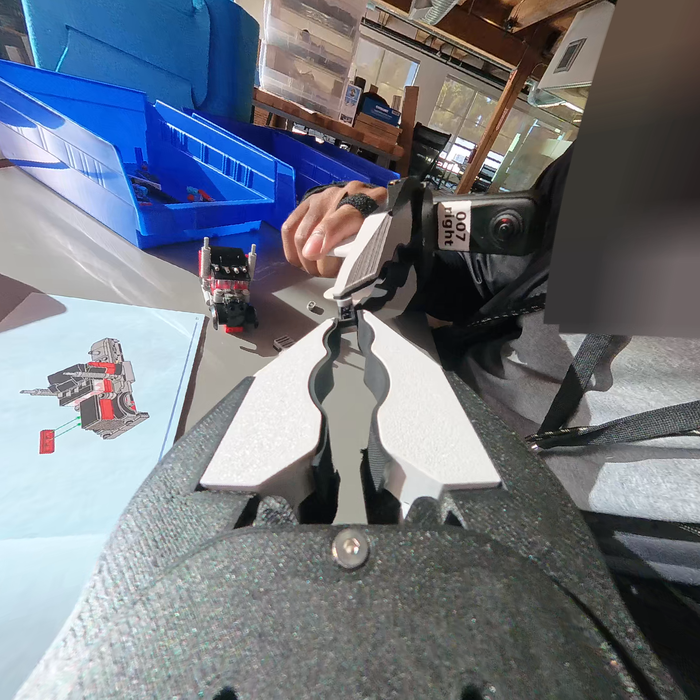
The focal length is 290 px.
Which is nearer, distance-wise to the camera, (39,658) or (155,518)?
(155,518)

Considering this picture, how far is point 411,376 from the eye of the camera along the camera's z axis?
9.4 centimetres

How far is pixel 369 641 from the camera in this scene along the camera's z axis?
4.1cm

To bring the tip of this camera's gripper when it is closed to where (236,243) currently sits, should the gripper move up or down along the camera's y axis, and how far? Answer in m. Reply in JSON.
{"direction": "up", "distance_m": 0.136}

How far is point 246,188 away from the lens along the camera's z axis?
44.9cm

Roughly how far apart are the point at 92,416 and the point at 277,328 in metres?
0.161

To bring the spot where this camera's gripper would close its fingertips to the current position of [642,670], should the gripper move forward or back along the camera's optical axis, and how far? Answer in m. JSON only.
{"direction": "back", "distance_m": 0.111}

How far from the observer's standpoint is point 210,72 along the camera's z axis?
52.2 centimetres

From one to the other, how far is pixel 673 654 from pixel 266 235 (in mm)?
548

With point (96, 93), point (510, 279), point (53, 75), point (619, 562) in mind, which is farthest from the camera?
point (96, 93)

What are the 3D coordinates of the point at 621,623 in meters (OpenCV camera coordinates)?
(0.042, 0.042, 0.045)

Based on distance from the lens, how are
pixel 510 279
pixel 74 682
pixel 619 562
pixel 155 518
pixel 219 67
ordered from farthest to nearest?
pixel 219 67 > pixel 510 279 > pixel 619 562 > pixel 155 518 > pixel 74 682

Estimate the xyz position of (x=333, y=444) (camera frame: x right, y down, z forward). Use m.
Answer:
(-0.012, 0.072, 0.223)

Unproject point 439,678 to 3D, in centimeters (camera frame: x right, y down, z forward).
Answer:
(1.2, 4.2, 3.8)

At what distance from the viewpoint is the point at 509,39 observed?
4998 millimetres

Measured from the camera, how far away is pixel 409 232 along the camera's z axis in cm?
20.7

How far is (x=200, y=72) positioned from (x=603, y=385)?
745 millimetres

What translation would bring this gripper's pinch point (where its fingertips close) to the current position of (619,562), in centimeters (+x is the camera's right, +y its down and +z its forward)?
(17.5, 15.4, 3.9)

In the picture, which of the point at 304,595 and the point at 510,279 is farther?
the point at 510,279

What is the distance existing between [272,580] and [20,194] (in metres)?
0.513

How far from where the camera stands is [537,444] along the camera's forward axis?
250 mm

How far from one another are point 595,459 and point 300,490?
0.807 feet

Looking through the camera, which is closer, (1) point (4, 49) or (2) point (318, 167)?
(2) point (318, 167)

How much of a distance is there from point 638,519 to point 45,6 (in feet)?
3.167

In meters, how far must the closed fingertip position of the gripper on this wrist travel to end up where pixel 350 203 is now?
0.096

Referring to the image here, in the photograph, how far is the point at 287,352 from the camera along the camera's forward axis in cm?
10.6

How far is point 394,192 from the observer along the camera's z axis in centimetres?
18.4
